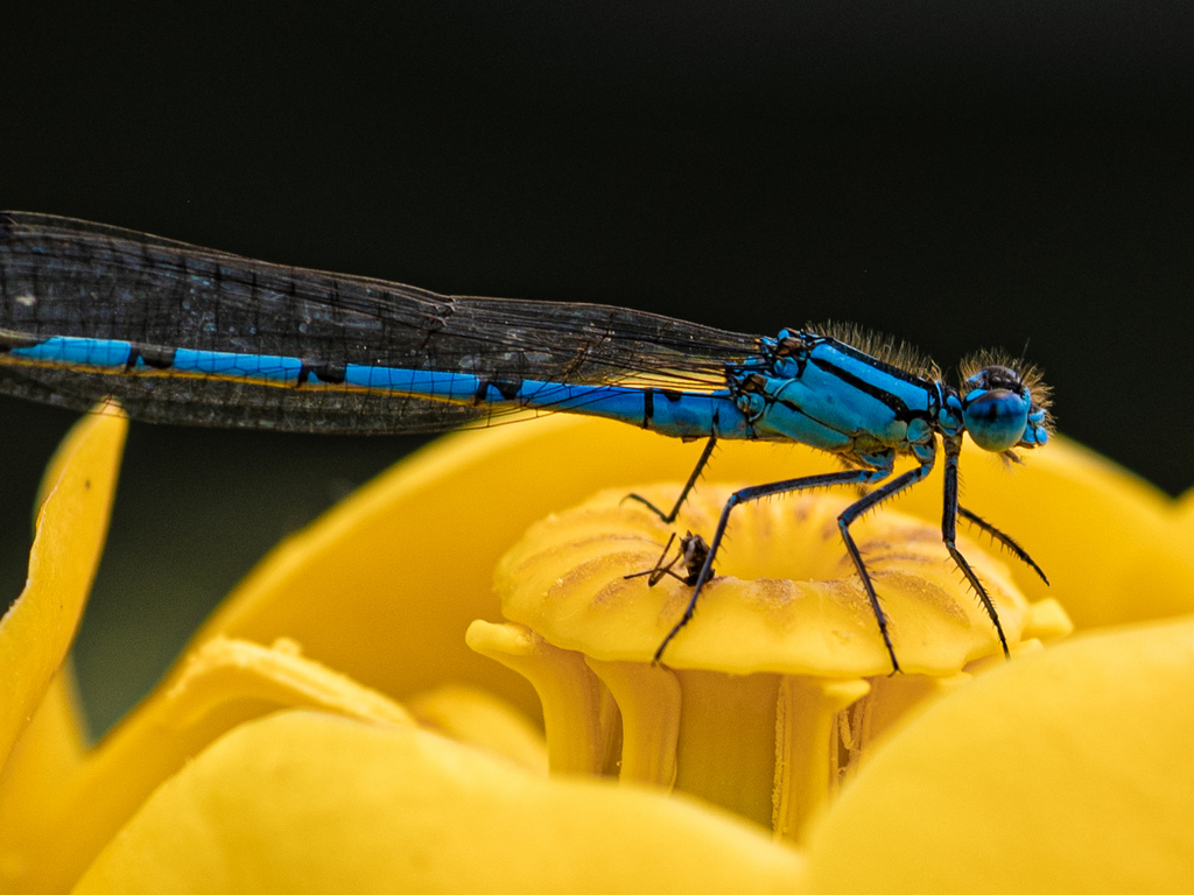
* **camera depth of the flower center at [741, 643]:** 6cm.
